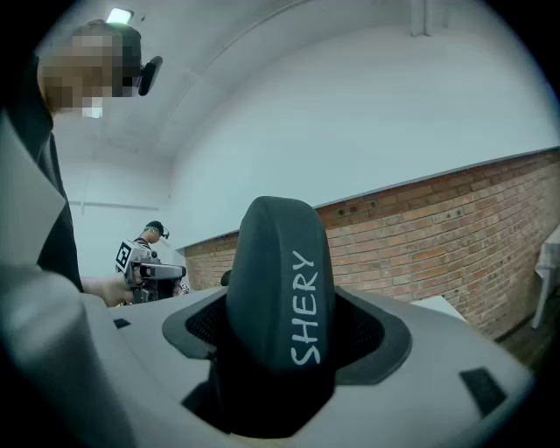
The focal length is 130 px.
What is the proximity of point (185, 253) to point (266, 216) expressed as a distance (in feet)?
7.826

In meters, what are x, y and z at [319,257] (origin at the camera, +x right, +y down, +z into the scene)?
(0.027, 0.023, 0.086)

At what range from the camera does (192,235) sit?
1.422 m

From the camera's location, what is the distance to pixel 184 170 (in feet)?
5.480

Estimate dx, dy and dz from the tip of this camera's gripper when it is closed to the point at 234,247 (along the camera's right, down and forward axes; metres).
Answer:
(-0.439, 0.171, 1.142)

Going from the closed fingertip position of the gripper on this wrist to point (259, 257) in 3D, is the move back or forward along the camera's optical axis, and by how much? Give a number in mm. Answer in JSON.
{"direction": "back", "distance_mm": 24}

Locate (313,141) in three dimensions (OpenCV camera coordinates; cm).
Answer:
(20.7, -50.5, 71.2)

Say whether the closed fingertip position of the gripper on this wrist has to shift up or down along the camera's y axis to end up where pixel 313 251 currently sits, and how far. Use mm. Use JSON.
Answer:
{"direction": "up", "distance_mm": 35}

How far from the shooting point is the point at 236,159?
1046mm

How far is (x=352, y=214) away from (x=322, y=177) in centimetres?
29.0

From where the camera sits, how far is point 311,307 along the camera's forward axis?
68 millimetres

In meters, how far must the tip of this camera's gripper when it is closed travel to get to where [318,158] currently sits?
0.771

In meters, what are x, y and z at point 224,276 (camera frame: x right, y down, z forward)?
(-0.489, 0.467, 1.081)

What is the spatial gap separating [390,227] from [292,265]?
830 mm

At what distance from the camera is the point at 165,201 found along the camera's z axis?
1.862 m

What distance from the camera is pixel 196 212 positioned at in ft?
4.527

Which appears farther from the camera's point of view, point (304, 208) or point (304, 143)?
point (304, 143)

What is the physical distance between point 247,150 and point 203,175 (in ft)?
2.262

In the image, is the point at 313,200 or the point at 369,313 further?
the point at 313,200

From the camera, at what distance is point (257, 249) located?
0.282ft

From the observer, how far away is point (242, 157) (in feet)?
3.301

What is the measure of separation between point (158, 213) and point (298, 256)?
2642 millimetres

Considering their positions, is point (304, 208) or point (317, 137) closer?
point (304, 208)

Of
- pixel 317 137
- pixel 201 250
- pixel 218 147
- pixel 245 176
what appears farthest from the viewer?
pixel 201 250

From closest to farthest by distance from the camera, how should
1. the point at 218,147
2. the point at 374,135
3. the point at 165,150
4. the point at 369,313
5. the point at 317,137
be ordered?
the point at 369,313 < the point at 374,135 < the point at 317,137 < the point at 218,147 < the point at 165,150

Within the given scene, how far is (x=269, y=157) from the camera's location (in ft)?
2.864

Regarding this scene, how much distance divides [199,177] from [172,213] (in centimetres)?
104.1
